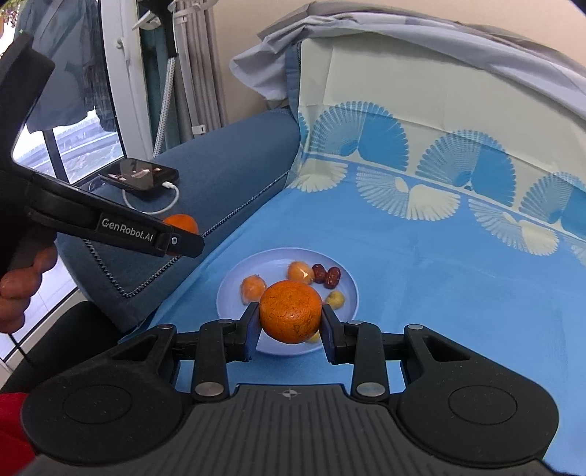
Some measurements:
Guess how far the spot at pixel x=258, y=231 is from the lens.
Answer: It's 0.534 m away.
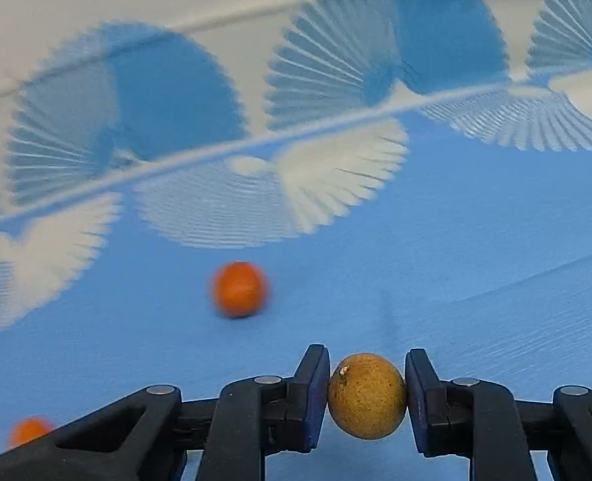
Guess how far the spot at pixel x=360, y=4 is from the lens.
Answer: It's 0.462 m away.
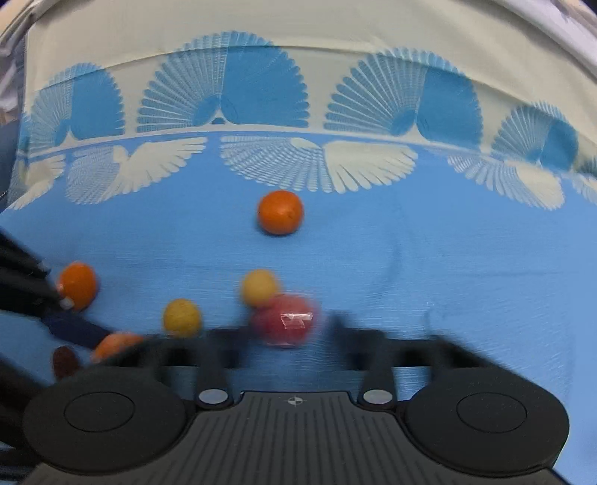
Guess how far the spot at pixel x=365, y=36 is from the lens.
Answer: It's 0.315 m away.
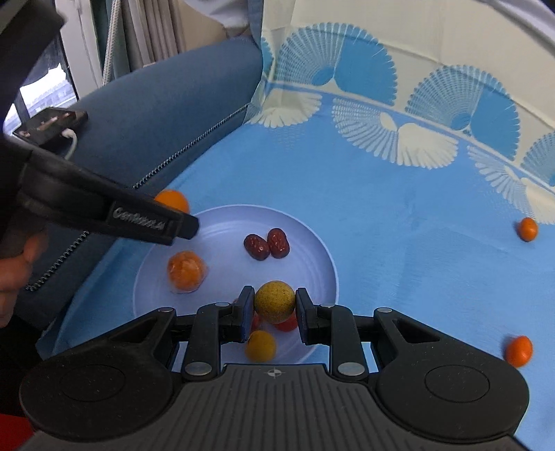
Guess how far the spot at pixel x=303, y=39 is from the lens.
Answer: It's 0.437 m away.
